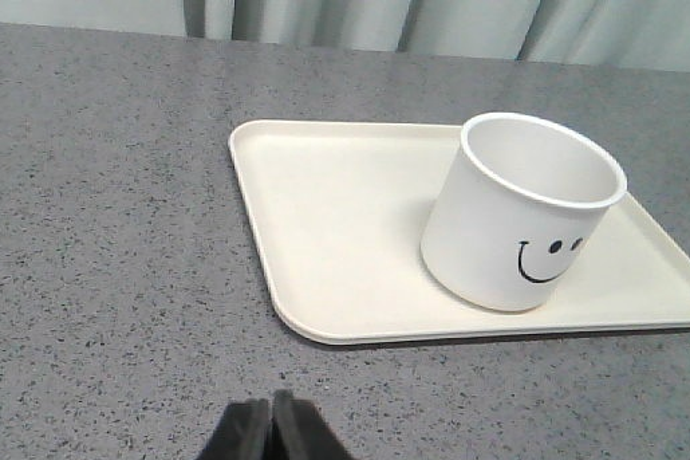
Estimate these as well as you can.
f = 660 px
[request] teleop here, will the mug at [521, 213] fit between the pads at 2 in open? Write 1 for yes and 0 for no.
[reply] 0
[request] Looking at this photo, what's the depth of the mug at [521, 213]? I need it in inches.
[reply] ~13.5 in.
